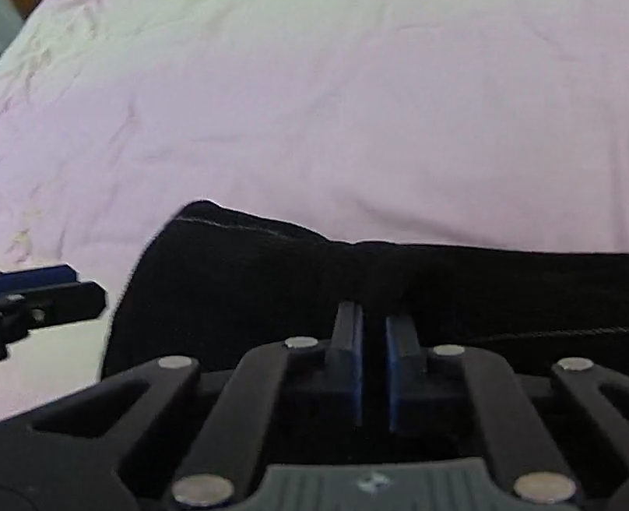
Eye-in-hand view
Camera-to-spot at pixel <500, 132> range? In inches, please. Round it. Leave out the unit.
13
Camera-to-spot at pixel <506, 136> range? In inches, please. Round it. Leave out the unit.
13
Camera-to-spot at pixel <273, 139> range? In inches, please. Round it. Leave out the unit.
18
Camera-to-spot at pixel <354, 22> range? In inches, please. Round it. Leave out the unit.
18
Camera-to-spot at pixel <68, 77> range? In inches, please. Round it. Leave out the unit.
29
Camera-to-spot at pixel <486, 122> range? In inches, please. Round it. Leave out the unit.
14
